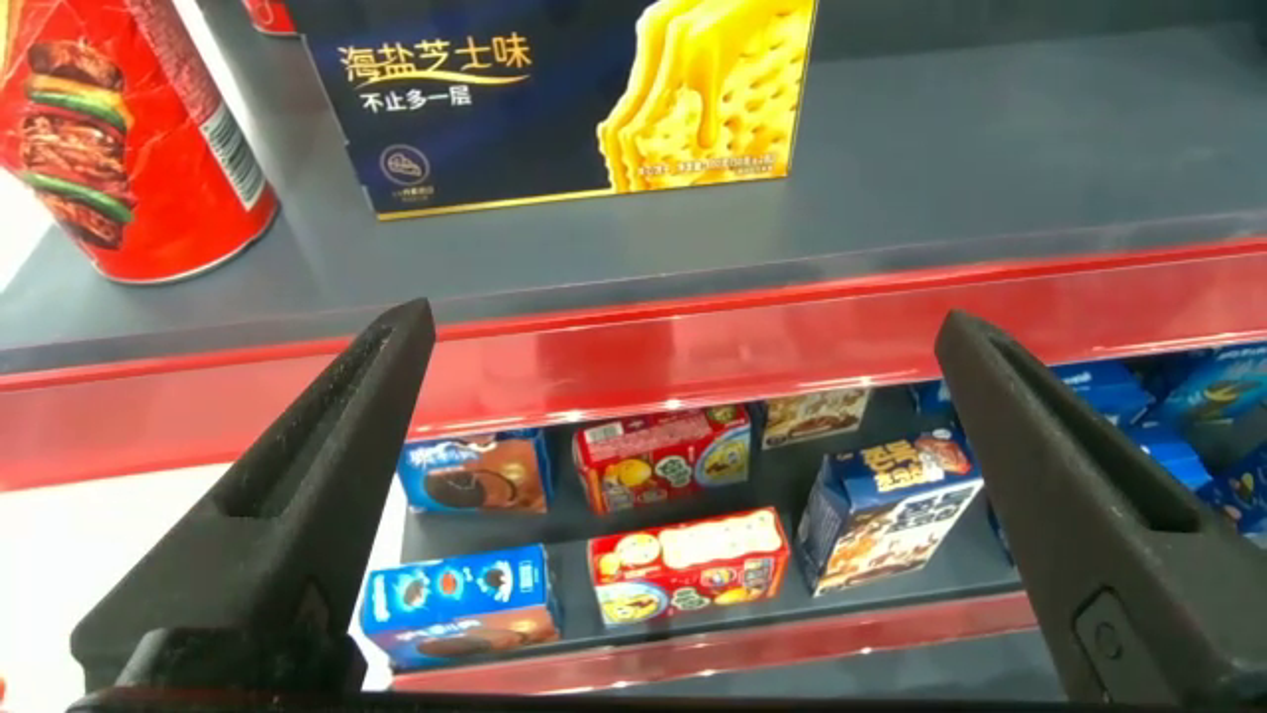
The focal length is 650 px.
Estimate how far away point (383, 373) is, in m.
0.101
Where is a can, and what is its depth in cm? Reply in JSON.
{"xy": [125, 145], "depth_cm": 18.4}
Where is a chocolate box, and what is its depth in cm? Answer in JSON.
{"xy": [683, 567], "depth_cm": 45.8}
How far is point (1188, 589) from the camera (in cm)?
6.9
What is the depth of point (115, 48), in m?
0.170
